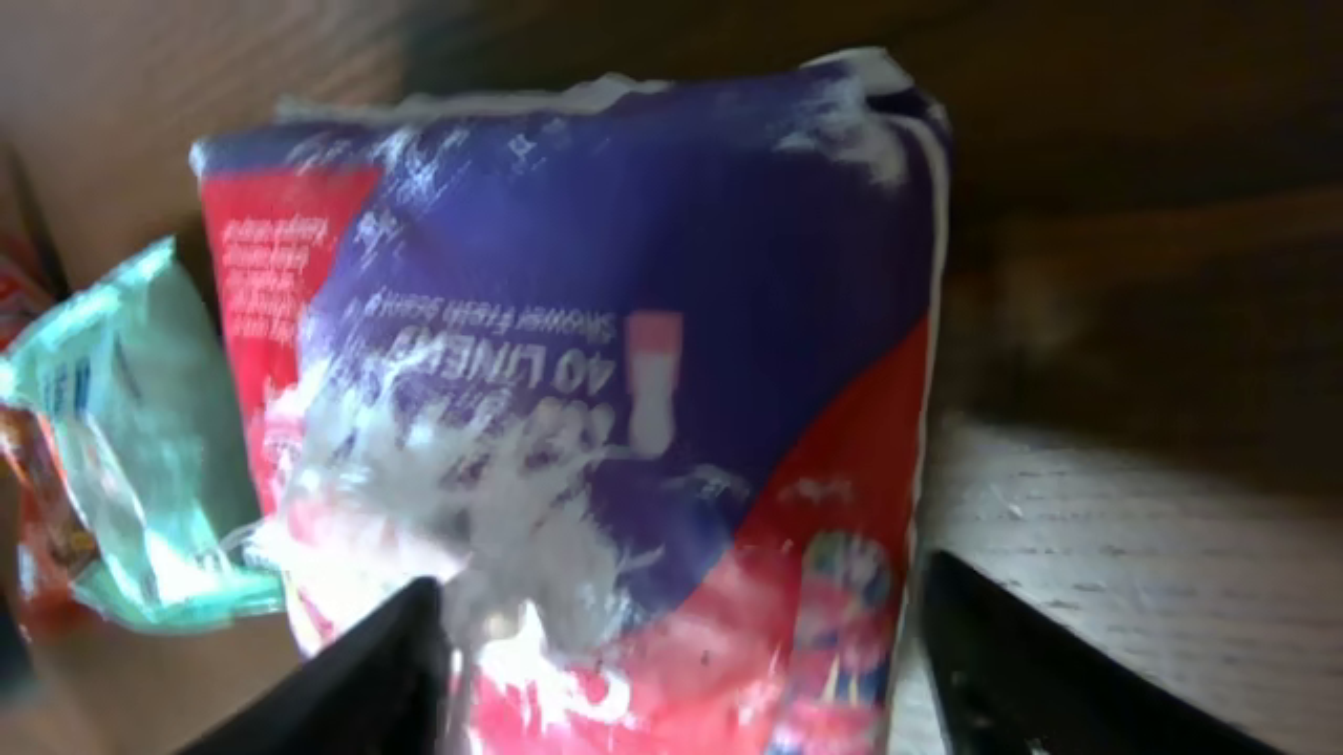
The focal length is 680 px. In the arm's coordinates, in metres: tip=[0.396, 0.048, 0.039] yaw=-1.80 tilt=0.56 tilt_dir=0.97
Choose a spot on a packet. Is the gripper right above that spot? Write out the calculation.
Packet: pixel (580, 290)
Where the gripper would land: (663, 624)
Error right in the image ≈ -0.007 m
Error up in the image ≈ 0.047 m
Image right, in the arm's axes = (cos(yaw), sin(yaw)) = (cos(-1.80), sin(-1.80)) = (-0.227, -0.974)
Image up, in the arm's axes = (-sin(yaw), cos(yaw)) = (0.974, -0.227)
Move = error right · image right + error up · image up = -0.007 · (-0.227, -0.974) + 0.047 · (0.974, -0.227) = (0.047, -0.004) m
New position = tip + move = (0.396, 0.048) + (0.047, -0.004) = (0.443, 0.044) m
Distance to move = √(0.047² + (-0.004)²) = 0.047 m
Lined up (within 0.02 m)? 0.047 ≥ 0.02, so no
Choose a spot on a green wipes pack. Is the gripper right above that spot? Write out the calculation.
Green wipes pack: pixel (114, 368)
Where the gripper would land: (663, 624)
Error right in the image ≈ -0.201 m
Error up in the image ≈ 0.011 m
Image right, in the arm's axes = (cos(yaw), sin(yaw)) = (cos(-1.80), sin(-1.80)) = (-0.227, -0.974)
Image up, in the arm's axes = (-sin(yaw), cos(yaw)) = (0.974, -0.227)
Move = error right · image right + error up · image up = -0.201 · (-0.227, -0.974) + 0.011 · (0.974, -0.227) = (0.056, 0.193) m
New position = tip + move = (0.396, 0.048) + (0.056, 0.193) = (0.452, 0.241) m
Distance to move = √(0.056² + 0.193²) = 0.201 m
Lined up (within 0.02 m)? 0.201 ≥ 0.02, so no
